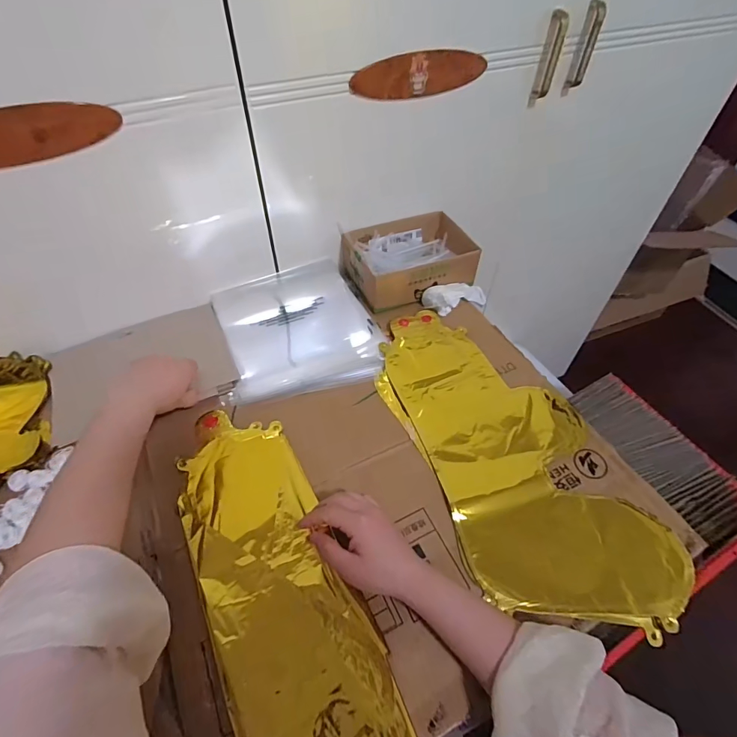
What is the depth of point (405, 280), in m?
0.648
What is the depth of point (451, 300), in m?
0.648
